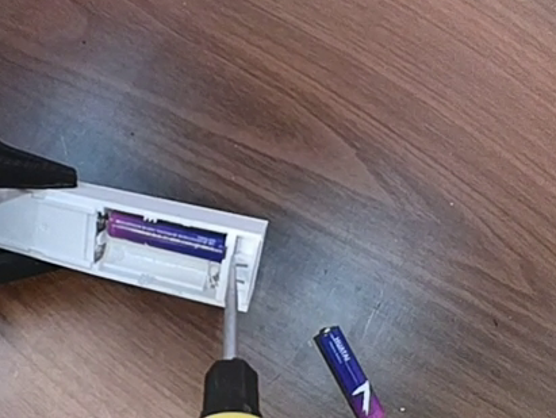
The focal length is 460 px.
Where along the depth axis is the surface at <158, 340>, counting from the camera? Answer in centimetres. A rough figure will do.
18 centimetres
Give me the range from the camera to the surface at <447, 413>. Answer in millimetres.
181 millimetres
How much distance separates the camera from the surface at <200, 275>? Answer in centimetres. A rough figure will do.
16 centimetres
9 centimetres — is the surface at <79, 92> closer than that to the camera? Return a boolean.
False
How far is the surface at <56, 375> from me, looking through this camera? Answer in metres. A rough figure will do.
0.18 metres
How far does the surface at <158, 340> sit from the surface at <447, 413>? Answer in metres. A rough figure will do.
0.13 metres
